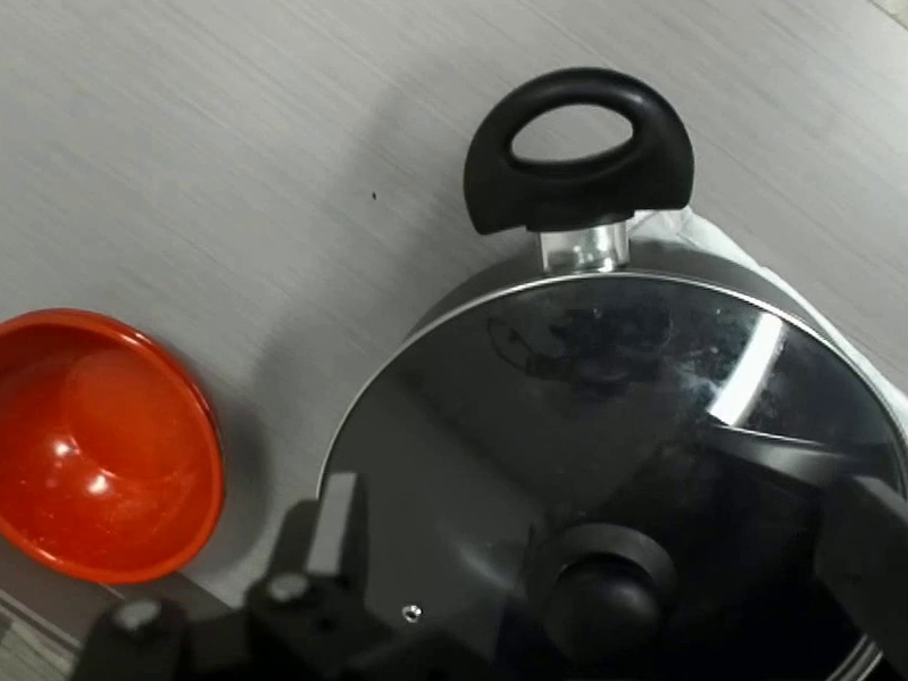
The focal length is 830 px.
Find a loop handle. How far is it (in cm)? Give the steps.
Location: (575, 196)
Edges: (463, 171), (683, 127)
Size in the image = √((683 - 463)² + (171 - 127)²) = 224 px
Actual size ≈ 7.9 cm
Depth = focal length · actual size / size in the image = 830 · 7.9 / 224 = 29.3 cm
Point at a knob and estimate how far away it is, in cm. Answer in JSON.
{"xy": [605, 590], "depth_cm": 30.5}
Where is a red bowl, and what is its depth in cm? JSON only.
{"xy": [86, 443], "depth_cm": 50.9}
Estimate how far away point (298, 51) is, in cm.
41.8
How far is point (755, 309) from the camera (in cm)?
30.0
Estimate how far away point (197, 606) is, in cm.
52.8
